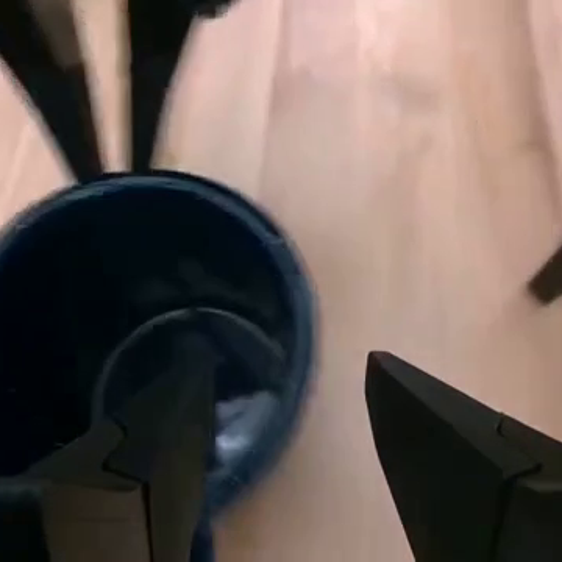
Along the tool axis, the mug at (67, 313) sits beyond the tool tip by 0.065 m.
Taken left-right from the claw, the mug at (67, 313) is located 0.075 m left.
